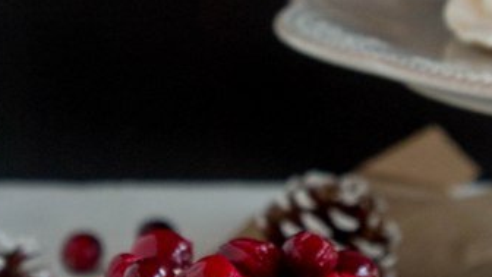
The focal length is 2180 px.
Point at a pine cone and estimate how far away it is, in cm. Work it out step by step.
Location: (334, 216)
Opposite edges: (280, 198), (399, 238)
Span in pixels = sqrt((399 - 280)^2 + (238 - 198)^2) = 126 px
Physical span: about 4.2 cm
Distance from the camera = focal length * physical span / span in pixels = 2180 * 4.2 / 126 = 72.7 cm
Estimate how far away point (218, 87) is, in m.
0.87
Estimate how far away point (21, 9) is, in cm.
83.8
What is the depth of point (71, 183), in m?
0.88
